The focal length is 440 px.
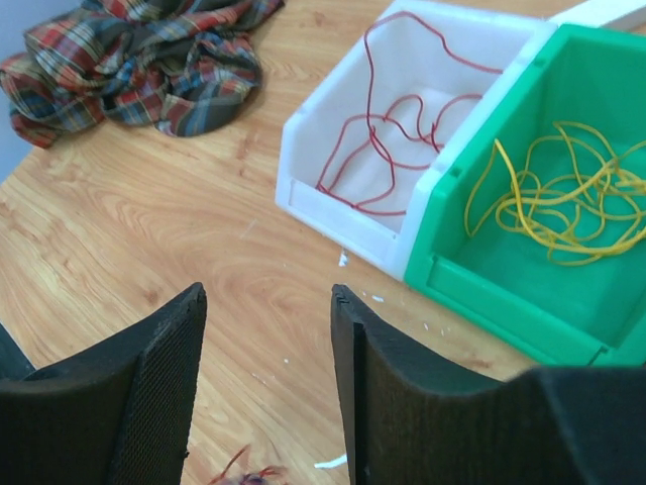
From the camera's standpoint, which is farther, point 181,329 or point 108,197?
point 108,197

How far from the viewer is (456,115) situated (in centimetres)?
36.0

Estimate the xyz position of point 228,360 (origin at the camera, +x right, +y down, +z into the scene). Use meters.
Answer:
(-0.072, 0.089, 0.324)

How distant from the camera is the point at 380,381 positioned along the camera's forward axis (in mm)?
75

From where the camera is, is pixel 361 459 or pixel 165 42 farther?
pixel 165 42

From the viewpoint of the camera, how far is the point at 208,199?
1.340ft

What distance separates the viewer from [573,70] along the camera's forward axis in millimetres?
284

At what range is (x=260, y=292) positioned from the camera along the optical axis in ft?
1.126

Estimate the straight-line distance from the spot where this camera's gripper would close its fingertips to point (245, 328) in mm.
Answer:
194

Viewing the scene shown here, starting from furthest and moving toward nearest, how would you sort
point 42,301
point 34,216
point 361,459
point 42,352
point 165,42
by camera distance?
point 34,216, point 165,42, point 42,301, point 42,352, point 361,459

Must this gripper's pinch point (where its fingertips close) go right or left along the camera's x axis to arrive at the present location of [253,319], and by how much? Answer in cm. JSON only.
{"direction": "left", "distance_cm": 3.6}

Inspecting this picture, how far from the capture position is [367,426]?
85mm

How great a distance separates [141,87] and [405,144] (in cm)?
31.1

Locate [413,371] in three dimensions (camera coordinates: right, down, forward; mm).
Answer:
(16, 23, 78)

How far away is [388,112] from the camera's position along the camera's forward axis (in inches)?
14.86

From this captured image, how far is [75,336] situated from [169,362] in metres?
0.345

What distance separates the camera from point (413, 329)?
0.296 meters

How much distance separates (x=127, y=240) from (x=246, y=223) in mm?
132

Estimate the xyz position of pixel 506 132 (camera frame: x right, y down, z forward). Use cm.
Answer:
(10.7, -6.5, 26.4)

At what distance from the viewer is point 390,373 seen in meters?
0.076

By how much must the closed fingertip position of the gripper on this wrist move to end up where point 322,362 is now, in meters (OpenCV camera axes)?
(0.018, 0.064, 0.155)

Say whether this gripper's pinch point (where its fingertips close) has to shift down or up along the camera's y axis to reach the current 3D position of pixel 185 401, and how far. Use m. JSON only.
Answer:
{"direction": "down", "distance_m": 0.024}

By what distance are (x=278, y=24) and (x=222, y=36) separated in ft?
0.244

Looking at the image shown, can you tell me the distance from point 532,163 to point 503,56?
0.253ft

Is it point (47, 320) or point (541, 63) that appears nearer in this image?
point (541, 63)

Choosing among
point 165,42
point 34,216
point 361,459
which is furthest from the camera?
point 34,216

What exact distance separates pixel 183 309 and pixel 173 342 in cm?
1.5
